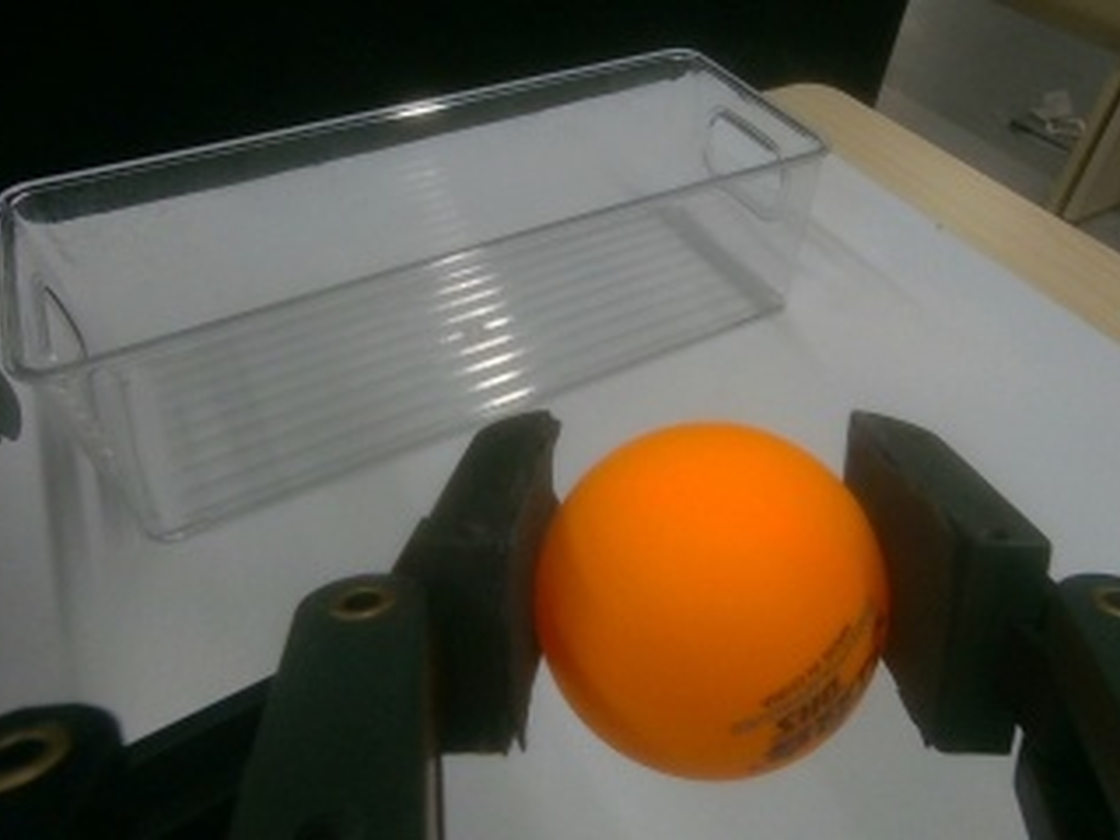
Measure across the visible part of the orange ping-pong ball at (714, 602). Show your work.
True size ~ 3.8 cm
Endpoints: (537, 602), (890, 602)
Size in pixels = 890 - 537 = 353 px
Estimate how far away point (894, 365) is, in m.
0.306
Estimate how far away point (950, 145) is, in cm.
183.2
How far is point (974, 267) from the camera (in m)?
0.354
